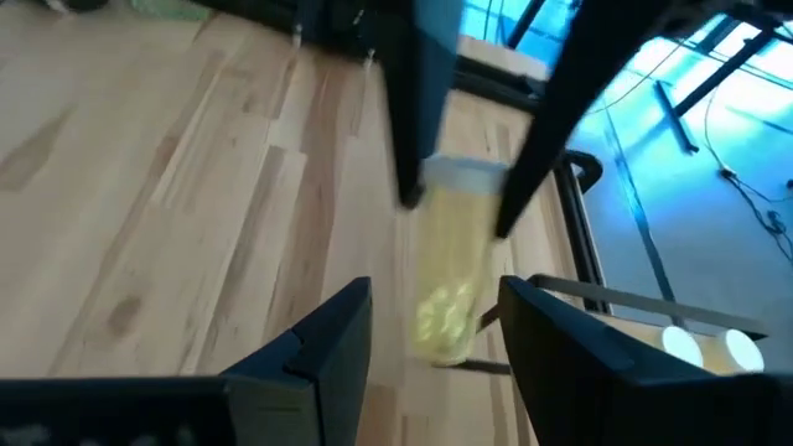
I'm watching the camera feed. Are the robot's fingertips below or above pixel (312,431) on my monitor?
above
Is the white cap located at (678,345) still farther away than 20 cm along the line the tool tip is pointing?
no
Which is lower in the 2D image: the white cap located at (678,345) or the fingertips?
the white cap located at (678,345)
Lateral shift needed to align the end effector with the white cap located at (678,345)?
right 14.2 cm
